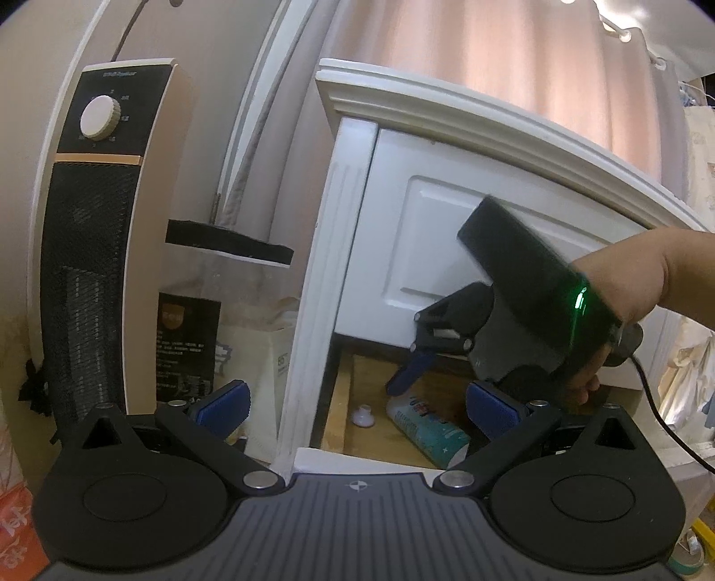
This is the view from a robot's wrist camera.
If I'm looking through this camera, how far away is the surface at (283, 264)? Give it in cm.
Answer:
41.0 cm
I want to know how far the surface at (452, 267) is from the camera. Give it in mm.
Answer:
279 mm
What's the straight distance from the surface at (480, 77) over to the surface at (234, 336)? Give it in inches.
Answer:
32.3 in
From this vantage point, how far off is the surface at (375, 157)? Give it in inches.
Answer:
10.4 in
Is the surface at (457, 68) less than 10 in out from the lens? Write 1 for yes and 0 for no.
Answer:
0
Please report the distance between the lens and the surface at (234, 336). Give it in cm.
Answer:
45.4 cm
